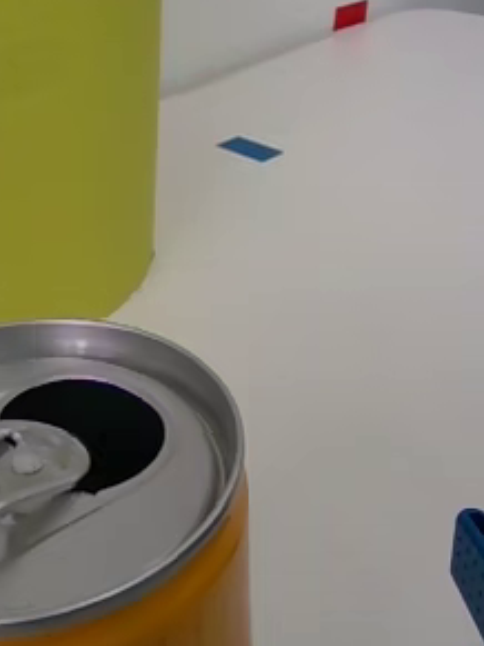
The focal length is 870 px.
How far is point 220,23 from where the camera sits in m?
0.608

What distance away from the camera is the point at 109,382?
0.377 ft

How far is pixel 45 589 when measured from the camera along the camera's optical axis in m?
0.085

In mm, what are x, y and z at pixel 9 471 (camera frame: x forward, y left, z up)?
(99, 27, -17)

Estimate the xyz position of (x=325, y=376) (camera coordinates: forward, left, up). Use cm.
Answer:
(33.2, -3.0, -2.0)

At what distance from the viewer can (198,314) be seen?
368 mm

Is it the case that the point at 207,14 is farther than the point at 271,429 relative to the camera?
Yes

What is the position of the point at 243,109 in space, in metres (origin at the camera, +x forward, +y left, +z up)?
(0.561, 0.000, 0.137)

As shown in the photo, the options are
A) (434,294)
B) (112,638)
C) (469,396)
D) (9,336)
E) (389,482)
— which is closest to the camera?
(112,638)

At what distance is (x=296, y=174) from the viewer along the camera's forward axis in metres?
0.479

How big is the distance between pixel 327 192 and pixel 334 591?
0.260m

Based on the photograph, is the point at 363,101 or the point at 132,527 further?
the point at 363,101

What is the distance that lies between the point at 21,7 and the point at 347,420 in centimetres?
17.6

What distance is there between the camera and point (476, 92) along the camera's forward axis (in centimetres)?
58.1

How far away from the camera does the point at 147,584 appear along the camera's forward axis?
0.283 feet

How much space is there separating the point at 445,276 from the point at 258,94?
249 mm

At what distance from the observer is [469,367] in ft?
1.098

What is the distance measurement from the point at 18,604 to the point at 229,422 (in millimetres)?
35

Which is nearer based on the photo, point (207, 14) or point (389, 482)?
point (389, 482)

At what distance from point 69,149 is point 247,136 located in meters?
0.232

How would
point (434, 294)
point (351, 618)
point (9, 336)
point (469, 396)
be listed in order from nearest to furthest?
point (9, 336) → point (351, 618) → point (469, 396) → point (434, 294)

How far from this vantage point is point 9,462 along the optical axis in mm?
101

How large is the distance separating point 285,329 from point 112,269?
0.075m
